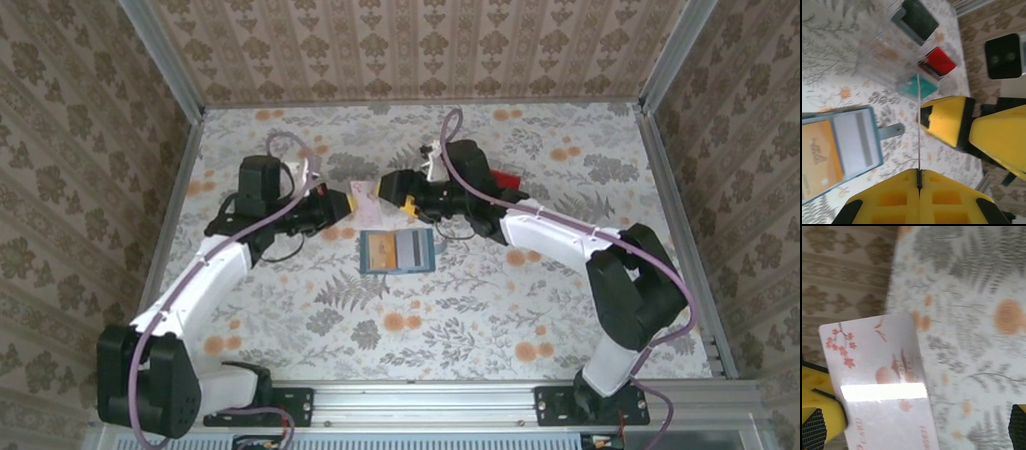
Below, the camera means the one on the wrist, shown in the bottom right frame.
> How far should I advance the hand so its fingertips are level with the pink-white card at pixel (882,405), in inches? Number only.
0.8
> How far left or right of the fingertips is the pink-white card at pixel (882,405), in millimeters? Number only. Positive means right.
-15
